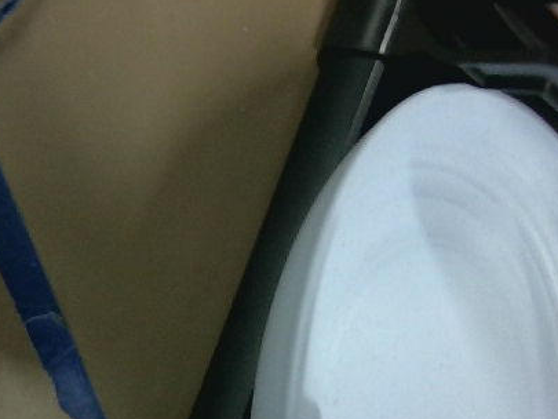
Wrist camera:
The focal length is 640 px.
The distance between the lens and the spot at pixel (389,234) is 0.197 meters.
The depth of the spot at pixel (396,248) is 0.200 meters.
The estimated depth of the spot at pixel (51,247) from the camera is 0.162 meters.
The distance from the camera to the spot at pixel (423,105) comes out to 0.183 meters.
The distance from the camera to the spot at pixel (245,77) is 0.190 meters.
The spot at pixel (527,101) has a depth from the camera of 0.207 meters.
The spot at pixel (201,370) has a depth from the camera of 0.193 meters.
